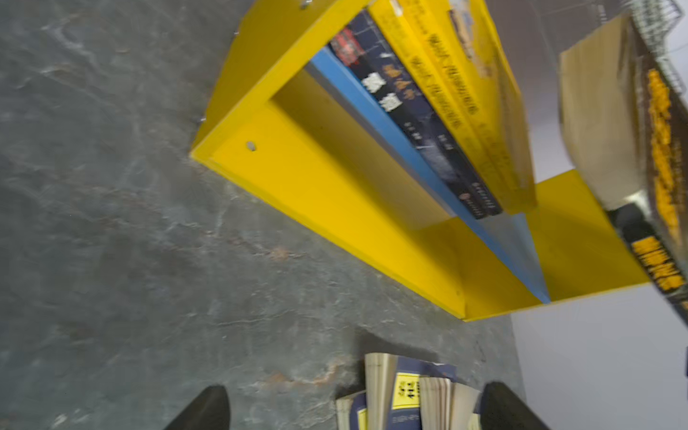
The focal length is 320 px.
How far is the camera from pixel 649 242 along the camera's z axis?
138 mm

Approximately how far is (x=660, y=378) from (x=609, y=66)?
75.3 centimetres

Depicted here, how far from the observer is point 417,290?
0.464 metres

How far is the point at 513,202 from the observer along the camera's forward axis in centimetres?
27.3

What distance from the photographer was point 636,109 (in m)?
0.155

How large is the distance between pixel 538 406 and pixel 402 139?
0.728m

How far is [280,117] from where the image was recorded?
1.146 ft

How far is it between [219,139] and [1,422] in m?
0.185

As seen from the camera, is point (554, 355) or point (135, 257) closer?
point (135, 257)

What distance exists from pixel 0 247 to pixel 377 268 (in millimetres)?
333

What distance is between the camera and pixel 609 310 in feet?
2.345

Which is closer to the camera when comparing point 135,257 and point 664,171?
point 664,171

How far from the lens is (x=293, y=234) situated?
0.324 m

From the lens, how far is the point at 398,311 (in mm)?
421

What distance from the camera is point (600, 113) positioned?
0.160 metres

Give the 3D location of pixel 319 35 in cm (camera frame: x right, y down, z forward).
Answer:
(-1.3, -9.4, 18.2)

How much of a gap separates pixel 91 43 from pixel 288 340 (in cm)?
25.9

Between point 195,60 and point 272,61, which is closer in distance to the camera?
point 272,61

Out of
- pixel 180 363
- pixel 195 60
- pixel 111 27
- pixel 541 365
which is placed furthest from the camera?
pixel 541 365

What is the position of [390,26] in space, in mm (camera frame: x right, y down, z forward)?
(26, -96, 177)

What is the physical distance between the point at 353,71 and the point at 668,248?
179 mm

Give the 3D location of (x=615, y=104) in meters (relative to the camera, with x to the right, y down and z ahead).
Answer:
(0.136, -0.051, 0.159)

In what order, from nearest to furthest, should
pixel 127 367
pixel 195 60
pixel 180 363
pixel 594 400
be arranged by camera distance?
1. pixel 127 367
2. pixel 180 363
3. pixel 195 60
4. pixel 594 400
